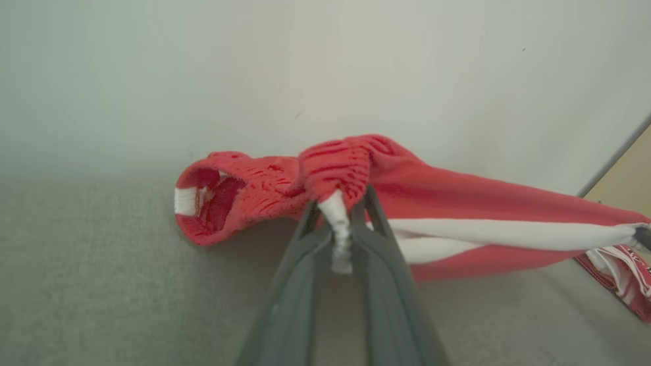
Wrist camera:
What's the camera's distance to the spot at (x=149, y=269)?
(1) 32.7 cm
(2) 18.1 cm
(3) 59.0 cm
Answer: (2)
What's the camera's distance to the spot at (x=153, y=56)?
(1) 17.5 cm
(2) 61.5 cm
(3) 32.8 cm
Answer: (3)
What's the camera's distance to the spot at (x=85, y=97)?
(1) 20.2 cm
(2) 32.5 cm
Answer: (2)
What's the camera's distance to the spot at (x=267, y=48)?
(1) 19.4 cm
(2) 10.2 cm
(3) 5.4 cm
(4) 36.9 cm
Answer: (4)
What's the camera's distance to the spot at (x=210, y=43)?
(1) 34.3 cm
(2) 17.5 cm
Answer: (1)
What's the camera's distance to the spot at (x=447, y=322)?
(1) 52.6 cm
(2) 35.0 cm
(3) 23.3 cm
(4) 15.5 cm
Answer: (3)
